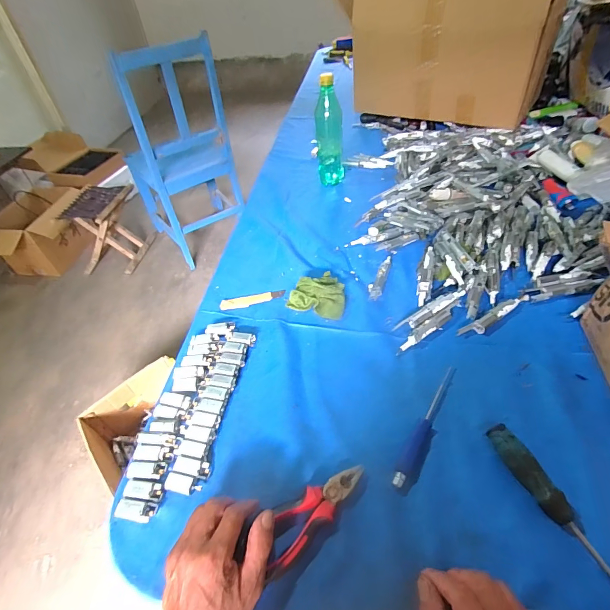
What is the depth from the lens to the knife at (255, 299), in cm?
65.4
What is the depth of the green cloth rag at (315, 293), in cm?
62.5
